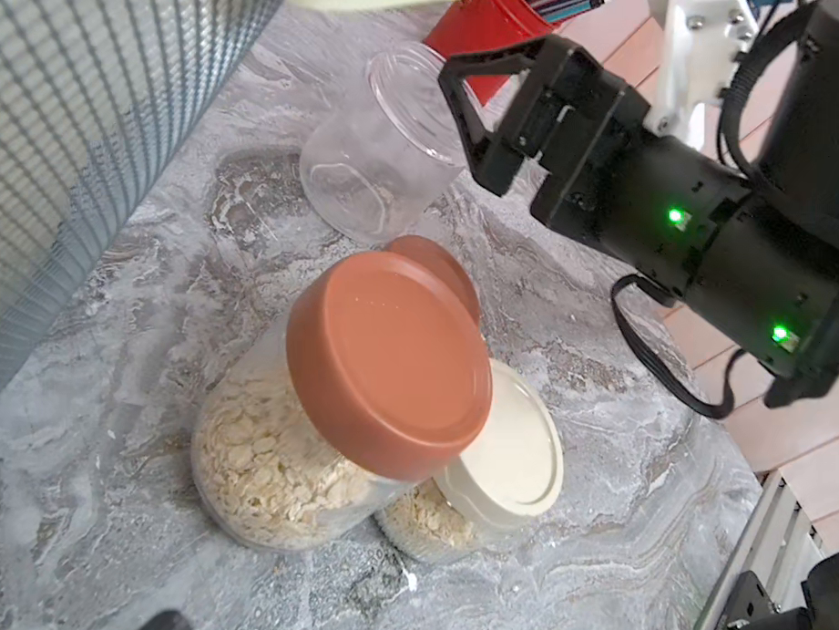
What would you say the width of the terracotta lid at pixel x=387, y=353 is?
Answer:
0.077 m
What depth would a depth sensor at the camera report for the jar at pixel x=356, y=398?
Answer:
0.199 m
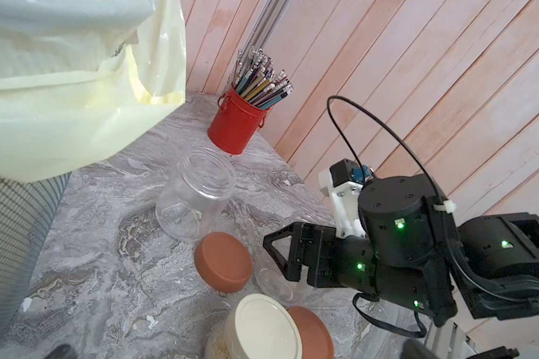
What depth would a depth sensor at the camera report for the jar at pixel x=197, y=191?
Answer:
0.377 m
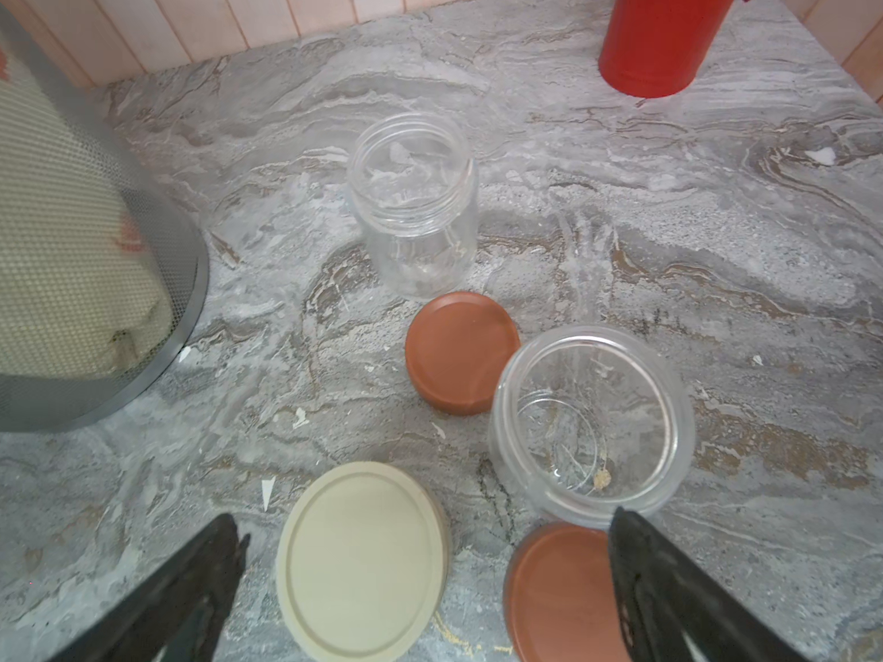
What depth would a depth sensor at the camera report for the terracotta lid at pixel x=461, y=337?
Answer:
0.280 m
